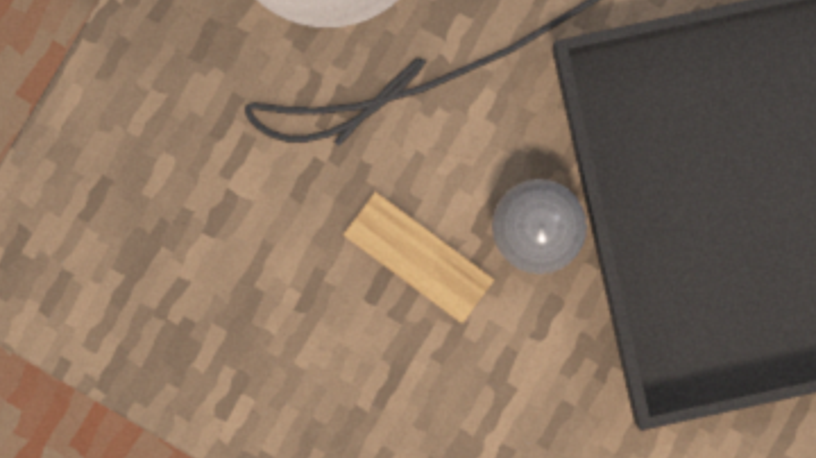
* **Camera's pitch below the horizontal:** 86°
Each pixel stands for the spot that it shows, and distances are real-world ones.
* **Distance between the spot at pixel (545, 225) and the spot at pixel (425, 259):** 0.091 meters
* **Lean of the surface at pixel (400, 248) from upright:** 90°
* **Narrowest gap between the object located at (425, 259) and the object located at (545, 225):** 0.020 meters
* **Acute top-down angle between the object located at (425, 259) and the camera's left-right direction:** 37°
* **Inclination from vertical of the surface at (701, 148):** 90°
